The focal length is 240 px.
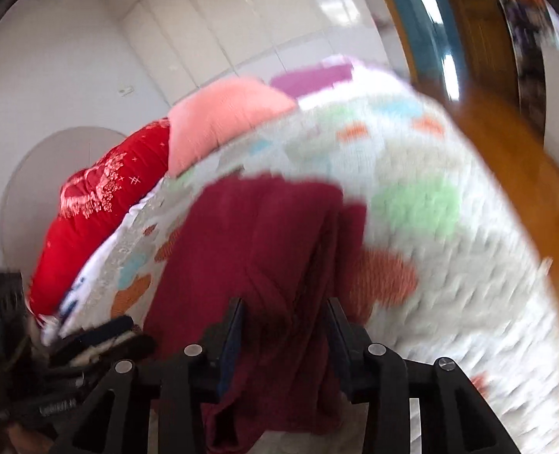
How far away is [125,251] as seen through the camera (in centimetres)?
48.3

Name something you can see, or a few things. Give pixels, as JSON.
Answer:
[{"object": "bunched dark red cloth", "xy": [263, 263]}]

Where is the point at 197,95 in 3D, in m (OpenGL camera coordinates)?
(-0.268, 0.440, -0.678)

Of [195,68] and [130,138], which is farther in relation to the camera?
[195,68]

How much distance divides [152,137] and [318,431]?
3.110ft

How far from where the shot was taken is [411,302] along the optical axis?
15.4 centimetres

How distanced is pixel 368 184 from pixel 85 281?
0.738 metres

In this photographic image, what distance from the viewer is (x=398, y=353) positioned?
0.440ft

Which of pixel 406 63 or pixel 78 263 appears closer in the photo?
pixel 78 263

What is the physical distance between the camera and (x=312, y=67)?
34.95 inches

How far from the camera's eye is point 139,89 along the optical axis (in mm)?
1789

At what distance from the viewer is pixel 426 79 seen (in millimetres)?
2051

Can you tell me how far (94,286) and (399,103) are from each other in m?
0.792

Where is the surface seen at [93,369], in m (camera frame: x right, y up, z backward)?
(-0.120, -0.089, -0.098)

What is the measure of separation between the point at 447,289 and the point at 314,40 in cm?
211.2

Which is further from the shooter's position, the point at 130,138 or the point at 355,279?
the point at 130,138

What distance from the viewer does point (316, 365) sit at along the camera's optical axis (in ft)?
0.460

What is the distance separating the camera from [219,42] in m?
1.624
